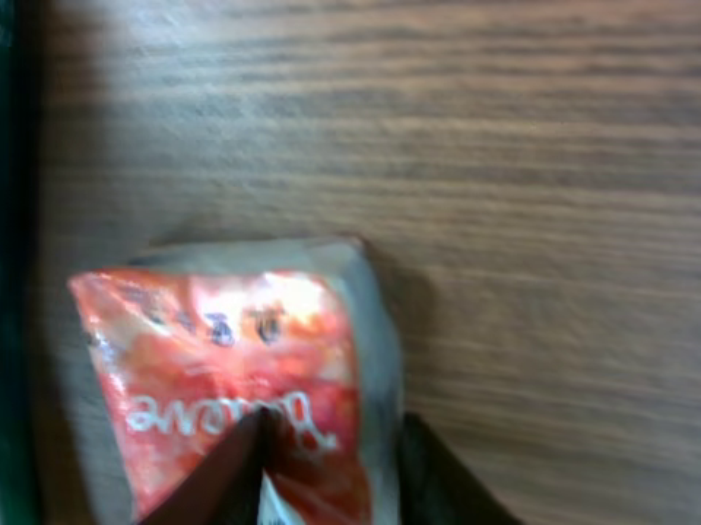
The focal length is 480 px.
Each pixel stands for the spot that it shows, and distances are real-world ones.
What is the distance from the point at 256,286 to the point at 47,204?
7.3 centimetres

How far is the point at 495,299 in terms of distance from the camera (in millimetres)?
92

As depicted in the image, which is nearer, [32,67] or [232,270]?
[232,270]

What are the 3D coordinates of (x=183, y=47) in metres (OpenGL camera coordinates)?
(-0.034, 0.044, -0.095)

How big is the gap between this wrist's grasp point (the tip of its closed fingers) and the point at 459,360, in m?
0.030

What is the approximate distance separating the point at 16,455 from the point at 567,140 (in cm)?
15.4

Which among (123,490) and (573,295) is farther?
(123,490)

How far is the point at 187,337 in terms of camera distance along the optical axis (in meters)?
0.079

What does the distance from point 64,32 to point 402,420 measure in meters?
0.109

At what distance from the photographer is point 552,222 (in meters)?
0.086

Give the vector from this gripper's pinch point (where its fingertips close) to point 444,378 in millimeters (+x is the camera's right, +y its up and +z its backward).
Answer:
(23, 11, -3)

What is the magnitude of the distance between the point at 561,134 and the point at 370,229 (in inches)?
1.49

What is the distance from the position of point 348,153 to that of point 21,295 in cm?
9.6

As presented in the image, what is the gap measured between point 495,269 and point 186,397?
61 millimetres

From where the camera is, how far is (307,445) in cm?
7.9

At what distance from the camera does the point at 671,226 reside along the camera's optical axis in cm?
8.2

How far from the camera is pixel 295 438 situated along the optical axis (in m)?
0.079

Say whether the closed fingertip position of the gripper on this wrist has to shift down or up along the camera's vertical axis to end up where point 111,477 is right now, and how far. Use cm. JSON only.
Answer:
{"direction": "down", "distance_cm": 2.6}

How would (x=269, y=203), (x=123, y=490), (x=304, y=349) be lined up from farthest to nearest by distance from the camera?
1. (x=123, y=490)
2. (x=269, y=203)
3. (x=304, y=349)

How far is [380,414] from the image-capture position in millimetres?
83

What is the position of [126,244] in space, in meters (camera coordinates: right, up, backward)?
(-0.053, 0.004, -0.110)

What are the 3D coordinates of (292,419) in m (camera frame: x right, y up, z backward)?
(-0.010, -0.026, -0.078)

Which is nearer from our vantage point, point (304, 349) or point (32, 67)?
point (304, 349)

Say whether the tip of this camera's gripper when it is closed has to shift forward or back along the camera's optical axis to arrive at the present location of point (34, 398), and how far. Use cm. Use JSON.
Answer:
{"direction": "forward", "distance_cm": 3.6}

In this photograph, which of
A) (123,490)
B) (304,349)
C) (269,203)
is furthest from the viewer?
(123,490)

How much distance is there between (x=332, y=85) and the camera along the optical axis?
0.089 m

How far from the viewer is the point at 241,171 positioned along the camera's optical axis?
9.8 cm
